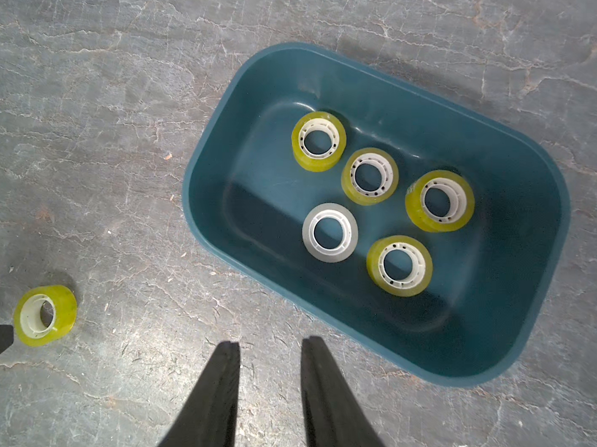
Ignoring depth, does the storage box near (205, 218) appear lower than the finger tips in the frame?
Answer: no
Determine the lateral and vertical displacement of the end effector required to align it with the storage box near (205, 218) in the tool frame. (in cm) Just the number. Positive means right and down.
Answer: (-5.4, 2.5)
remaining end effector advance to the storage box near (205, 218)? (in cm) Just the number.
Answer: 13.7
